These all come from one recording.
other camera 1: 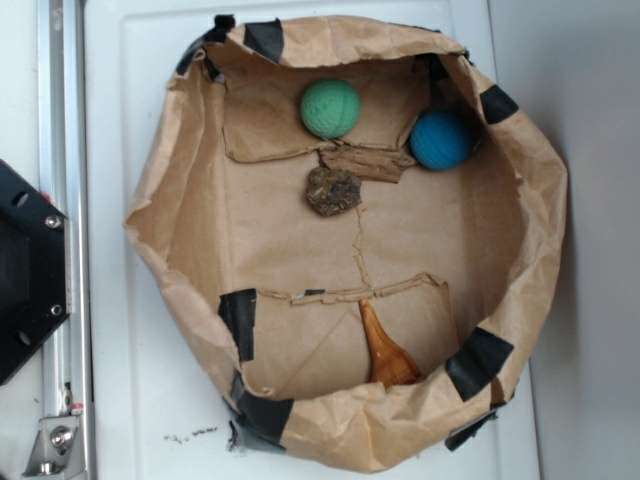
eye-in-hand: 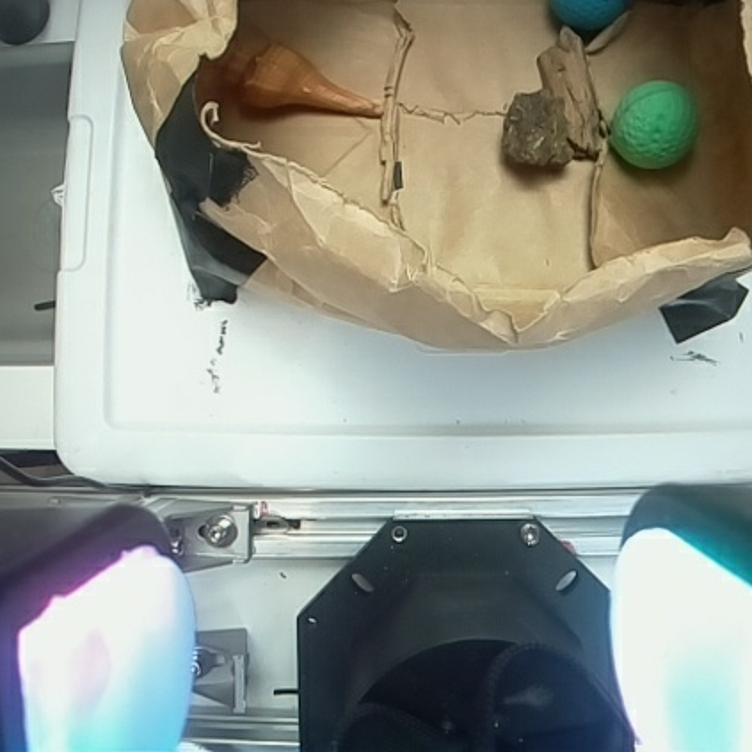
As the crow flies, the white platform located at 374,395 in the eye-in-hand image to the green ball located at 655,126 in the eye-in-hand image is 17.9 centimetres.
